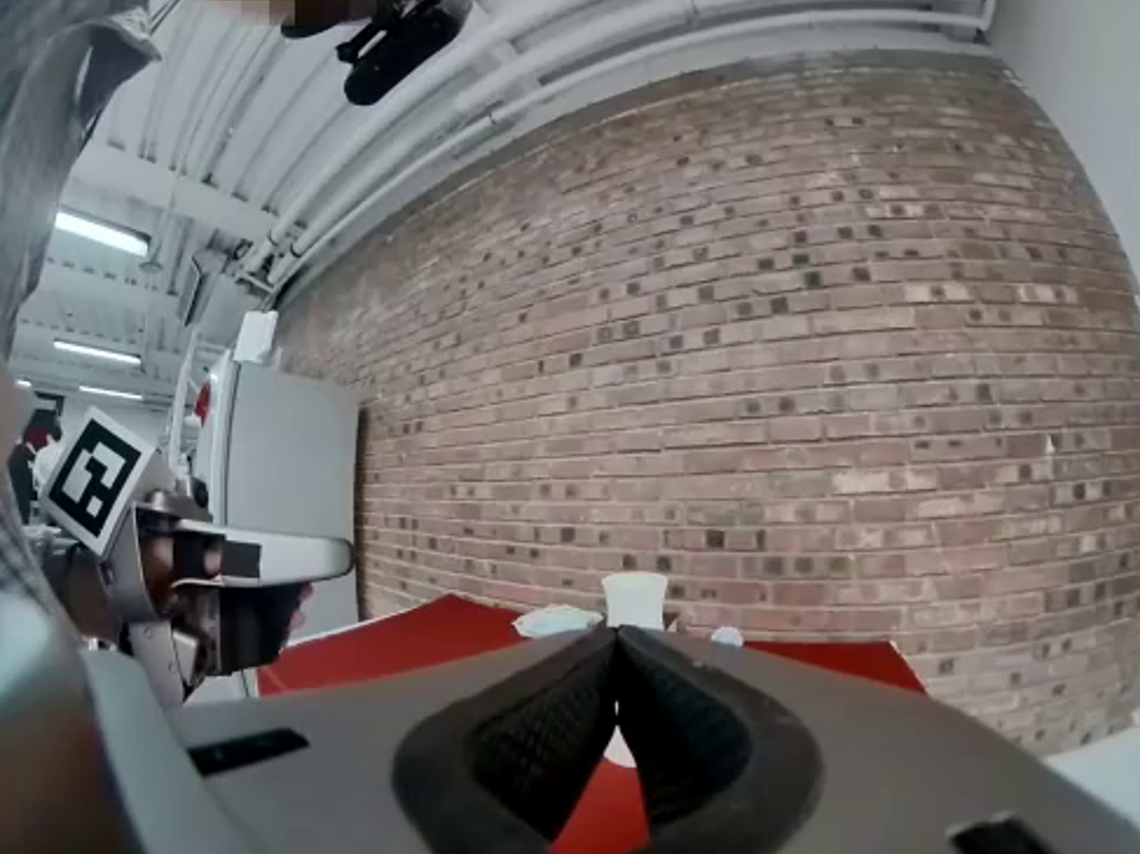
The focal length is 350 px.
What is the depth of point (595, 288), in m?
0.929
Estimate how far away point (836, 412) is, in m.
0.681
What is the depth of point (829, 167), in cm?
69.0
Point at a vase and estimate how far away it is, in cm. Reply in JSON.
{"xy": [633, 604], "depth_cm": 39.3}
